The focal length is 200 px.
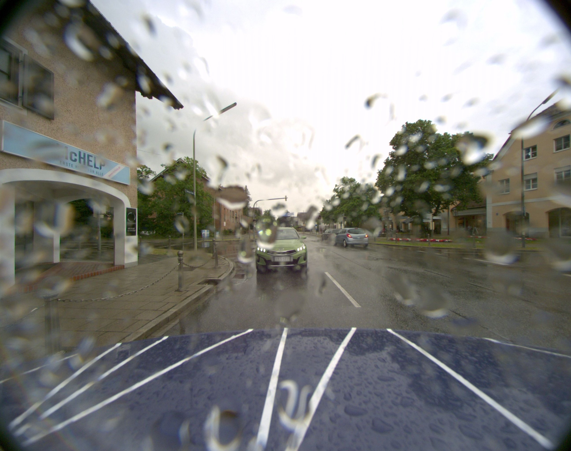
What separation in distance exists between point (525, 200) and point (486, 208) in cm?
407

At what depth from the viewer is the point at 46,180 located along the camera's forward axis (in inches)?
183

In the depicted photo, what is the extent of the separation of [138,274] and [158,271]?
0.66m

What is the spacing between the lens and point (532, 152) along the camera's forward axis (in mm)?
23594

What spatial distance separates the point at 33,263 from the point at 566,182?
3594 centimetres

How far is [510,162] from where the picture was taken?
21.9 meters

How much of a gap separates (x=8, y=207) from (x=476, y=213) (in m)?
37.6

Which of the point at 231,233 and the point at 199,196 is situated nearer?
the point at 199,196

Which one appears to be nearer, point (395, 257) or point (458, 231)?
point (395, 257)

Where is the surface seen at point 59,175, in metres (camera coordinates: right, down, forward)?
(-5.54, -1.27, 4.88)

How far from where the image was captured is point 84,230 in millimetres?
28387

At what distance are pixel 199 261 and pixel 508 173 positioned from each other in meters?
32.1

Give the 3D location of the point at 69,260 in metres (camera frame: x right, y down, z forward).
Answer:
(-10.25, 1.54, 9.47)

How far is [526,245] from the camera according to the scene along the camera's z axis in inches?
596

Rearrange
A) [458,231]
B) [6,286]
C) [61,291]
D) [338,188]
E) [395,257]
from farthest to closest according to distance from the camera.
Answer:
1. [338,188]
2. [458,231]
3. [395,257]
4. [61,291]
5. [6,286]

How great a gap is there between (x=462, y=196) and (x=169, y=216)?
120 feet

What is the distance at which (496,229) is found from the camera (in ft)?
76.4

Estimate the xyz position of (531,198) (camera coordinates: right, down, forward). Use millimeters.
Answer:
(24543, -2905, 20081)

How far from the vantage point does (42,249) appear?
6977 mm

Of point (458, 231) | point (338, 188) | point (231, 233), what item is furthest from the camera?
point (338, 188)

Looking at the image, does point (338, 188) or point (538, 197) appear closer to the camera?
point (538, 197)

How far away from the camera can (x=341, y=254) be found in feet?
37.2

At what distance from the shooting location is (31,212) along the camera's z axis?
22.0 ft
